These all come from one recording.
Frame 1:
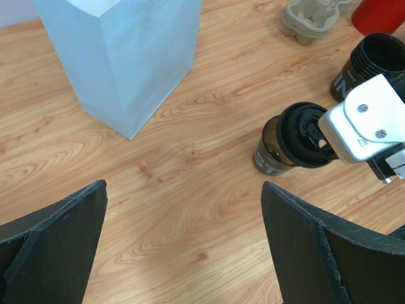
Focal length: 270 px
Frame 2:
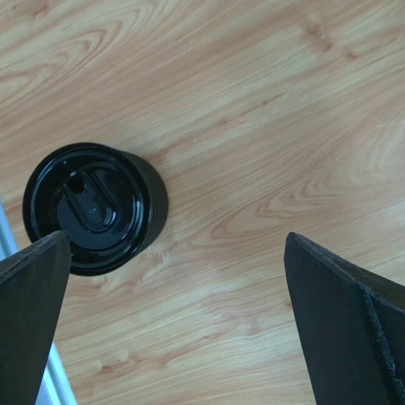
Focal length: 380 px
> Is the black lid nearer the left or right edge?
left
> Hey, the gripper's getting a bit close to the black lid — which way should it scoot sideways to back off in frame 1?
left
